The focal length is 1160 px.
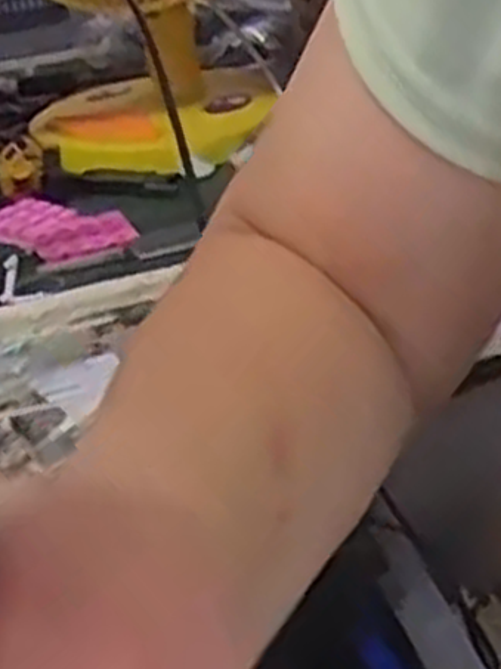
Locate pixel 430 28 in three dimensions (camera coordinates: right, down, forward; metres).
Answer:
(0.045, -0.077, 0.286)

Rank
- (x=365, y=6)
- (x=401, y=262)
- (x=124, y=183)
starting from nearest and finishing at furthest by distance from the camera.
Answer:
(x=365, y=6)
(x=401, y=262)
(x=124, y=183)

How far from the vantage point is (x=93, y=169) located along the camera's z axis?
0.811 m

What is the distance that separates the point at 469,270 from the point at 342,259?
38mm

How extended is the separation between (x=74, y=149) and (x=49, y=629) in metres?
0.733

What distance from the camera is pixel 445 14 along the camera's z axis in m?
0.282

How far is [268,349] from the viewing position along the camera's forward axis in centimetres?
30.3

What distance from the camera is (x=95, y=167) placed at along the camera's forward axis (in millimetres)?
812

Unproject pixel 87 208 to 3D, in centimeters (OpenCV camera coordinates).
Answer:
(-10.7, -8.3, 77.1)

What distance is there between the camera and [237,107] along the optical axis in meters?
0.874

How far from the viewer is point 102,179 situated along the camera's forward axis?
2.649ft

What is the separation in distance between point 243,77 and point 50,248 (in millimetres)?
344

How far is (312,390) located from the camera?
0.301 metres

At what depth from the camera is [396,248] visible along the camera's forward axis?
33.7cm

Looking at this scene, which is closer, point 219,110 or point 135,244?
point 135,244

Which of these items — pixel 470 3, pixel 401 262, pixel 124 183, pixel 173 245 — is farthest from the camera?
pixel 124 183

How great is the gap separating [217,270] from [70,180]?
0.479m

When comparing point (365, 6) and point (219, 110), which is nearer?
point (365, 6)

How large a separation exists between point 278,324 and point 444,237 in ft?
0.196

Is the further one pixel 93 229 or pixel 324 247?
pixel 93 229

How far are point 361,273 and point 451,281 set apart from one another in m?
0.027

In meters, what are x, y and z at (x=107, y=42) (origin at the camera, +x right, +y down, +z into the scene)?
(-0.138, -0.282, 1.116)

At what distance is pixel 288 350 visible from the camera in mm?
307
